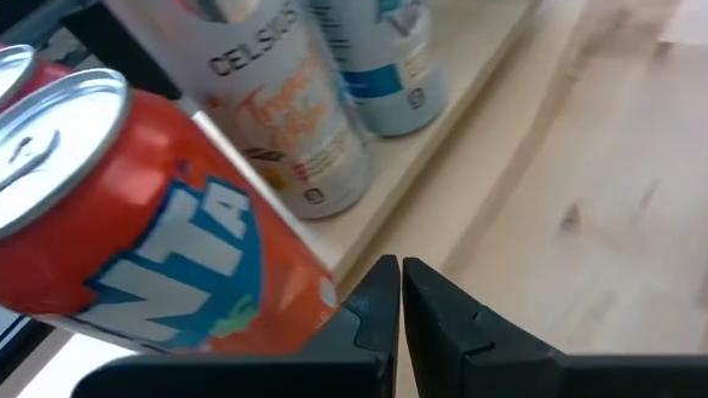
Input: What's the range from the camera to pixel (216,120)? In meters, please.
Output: ~0.152 meters
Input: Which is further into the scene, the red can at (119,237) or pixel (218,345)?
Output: pixel (218,345)
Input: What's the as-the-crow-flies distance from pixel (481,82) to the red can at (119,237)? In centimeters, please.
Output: ~21.5 centimeters
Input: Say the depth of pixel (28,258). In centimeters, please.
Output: ~8.5 centimeters
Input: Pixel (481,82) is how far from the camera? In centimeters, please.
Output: ~24.0 centimeters
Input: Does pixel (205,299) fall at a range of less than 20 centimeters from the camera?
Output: yes
